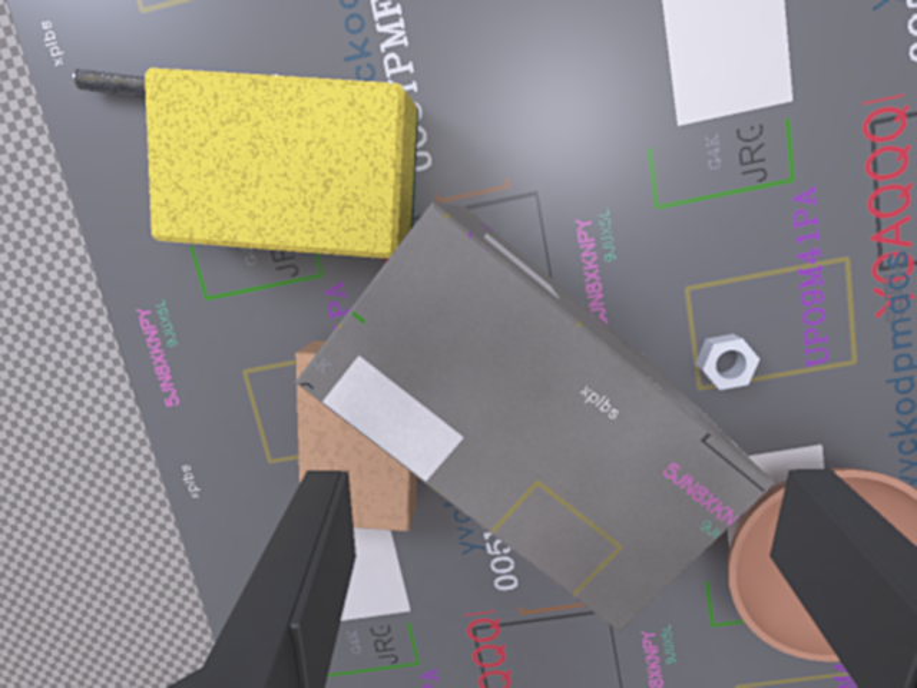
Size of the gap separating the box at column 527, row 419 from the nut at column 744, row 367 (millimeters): 21
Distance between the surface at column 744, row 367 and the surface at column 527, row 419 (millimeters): 149
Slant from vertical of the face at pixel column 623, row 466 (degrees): 90
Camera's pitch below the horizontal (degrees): 77
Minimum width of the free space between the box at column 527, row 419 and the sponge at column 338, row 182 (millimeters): 7
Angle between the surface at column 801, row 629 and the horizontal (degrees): 56
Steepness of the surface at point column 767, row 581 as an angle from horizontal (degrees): 39
